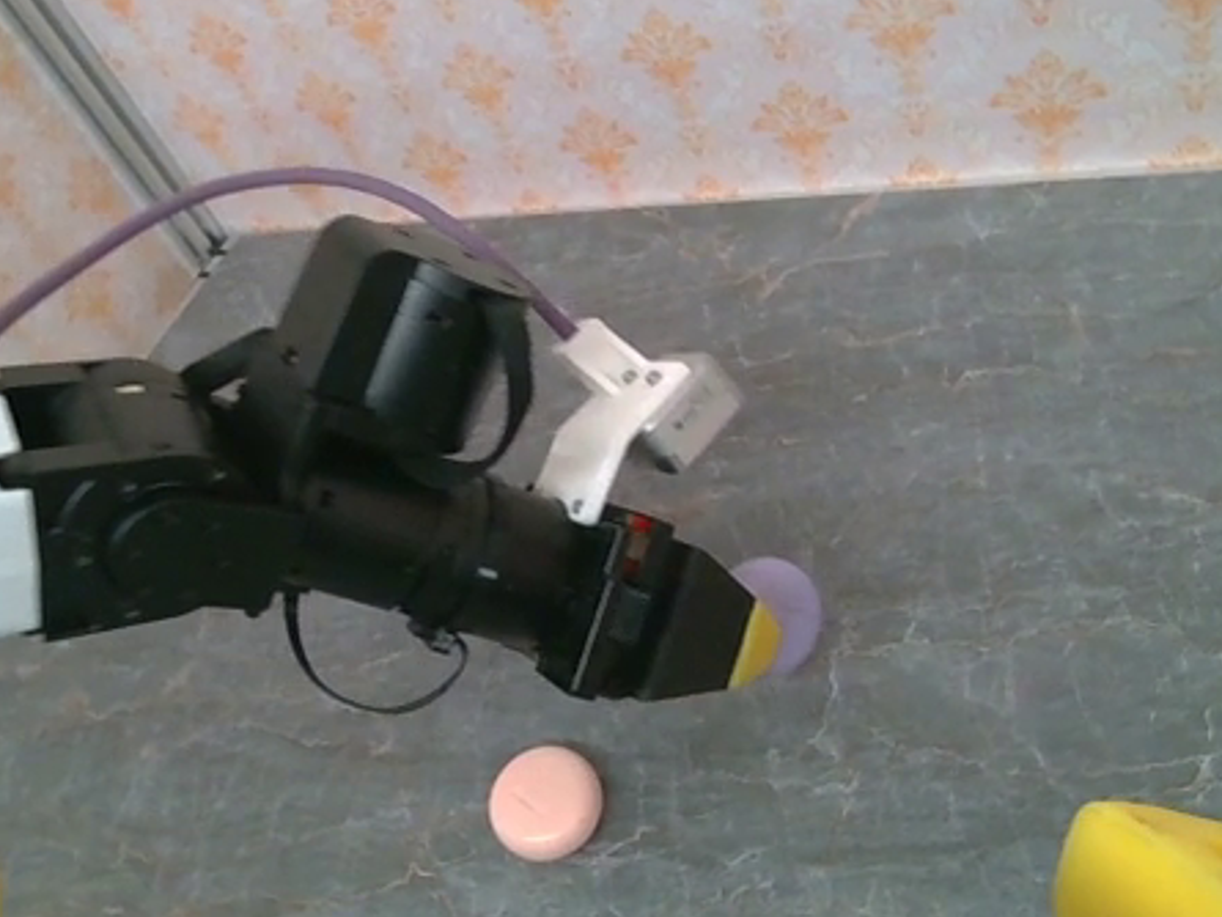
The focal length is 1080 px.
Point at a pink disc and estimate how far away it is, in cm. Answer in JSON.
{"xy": [547, 797], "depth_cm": 45.4}
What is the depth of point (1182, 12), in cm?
53.9
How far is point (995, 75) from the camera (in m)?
0.601
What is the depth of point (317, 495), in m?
0.331
